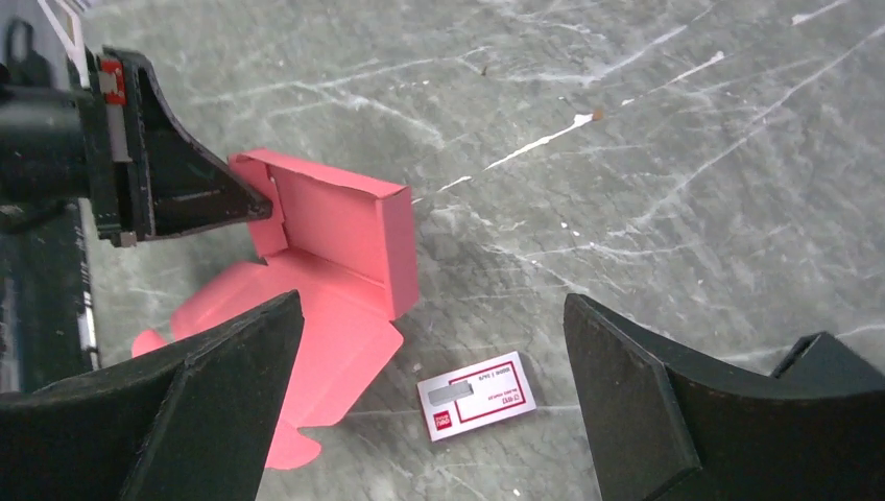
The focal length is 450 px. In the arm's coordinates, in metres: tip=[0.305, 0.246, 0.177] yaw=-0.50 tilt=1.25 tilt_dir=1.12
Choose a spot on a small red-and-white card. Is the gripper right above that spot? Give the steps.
Small red-and-white card: pixel (474, 396)
Where the gripper would land: (478, 363)
Error right in the picture ≈ -0.003 m
Error up in the picture ≈ -0.020 m
Picture right, in the arm's axes = (cos(yaw), sin(yaw)) = (cos(-0.50), sin(-0.50)) = (0.878, -0.479)
Picture up, in the arm's axes = (-sin(yaw), cos(yaw)) = (0.479, 0.878)
Move = error right × picture right + error up × picture up = -0.003 × (0.878, -0.479) + (-0.020) × (0.479, 0.878) = (-0.012, -0.016) m
Goal = tip + move = (0.305, 0.246) + (-0.012, -0.016) = (0.293, 0.230) m
Distance to move = √((-0.012)² + (-0.016)²) = 0.02000 m
Lined up (within 0.02 m)? 0.02000 ≥ 0.02, so no
